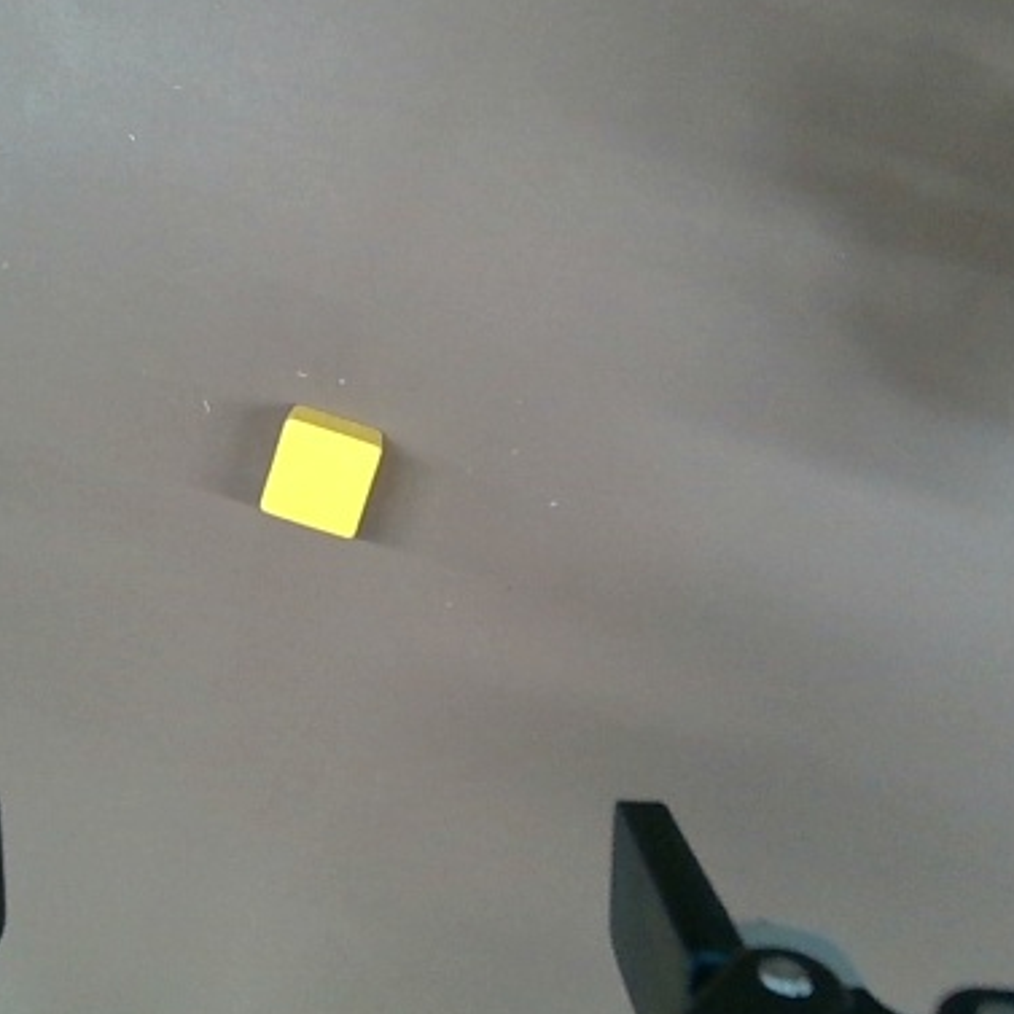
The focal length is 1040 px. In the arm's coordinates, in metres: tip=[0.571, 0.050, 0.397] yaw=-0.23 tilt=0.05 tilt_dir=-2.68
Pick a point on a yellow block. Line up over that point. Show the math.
Yellow block: pixel (329, 455)
Spot straight below the gripper: (388, 447)
Offset right in the picture ~ -0.028 m
Offset up in the picture ~ 0.004 m
Picture right, in the arm's axes = (cos(yaw), sin(yaw)) = (cos(-0.23), sin(-0.23)) = (0.974, -0.228)
Picture up, in the arm's axes = (-sin(yaw), cos(yaw)) = (0.228, 0.974)
Move = offset right * picture right + offset up * picture up = -0.028 * (0.974, -0.228) + 0.004 * (0.228, 0.974) = (-0.026, 0.010) m
Goal = tip + move = (0.571, 0.050) + (-0.026, 0.010) = (0.545, 0.060) m
Length of the move = sqrt((-0.026)**2 + 0.010**2) = 0.028 m
Lined up already (within 0.02 m)? 0.028 >= 0.02, so no
